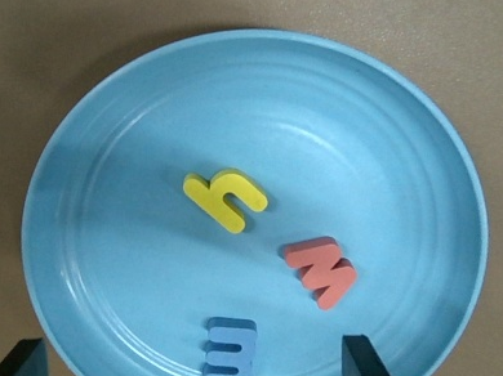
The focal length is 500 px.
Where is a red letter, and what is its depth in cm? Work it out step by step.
Location: (320, 271)
Opposite edges: (304, 242), (342, 295)
Size in pixels = sqrt((342 - 304)^2 + (295 - 242)^2) = 65 px
Physical size ≈ 3.1 cm
Depth = focal length * physical size / size in pixels = 500 * 3.1 / 65 = 23.8 cm
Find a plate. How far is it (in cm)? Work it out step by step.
Location: (121, 107)
Opposite edges: (22, 239), (488, 239)
Size in pixels = 488 - 22 = 466 px
Physical size ≈ 19.3 cm
Depth = focal length * physical size / size in pixels = 500 * 19.3 / 466 = 20.7 cm
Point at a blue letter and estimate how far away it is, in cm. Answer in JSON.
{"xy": [231, 350], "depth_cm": 24.3}
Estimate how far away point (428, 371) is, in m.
0.222
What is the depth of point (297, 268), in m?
0.233
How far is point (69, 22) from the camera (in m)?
0.207
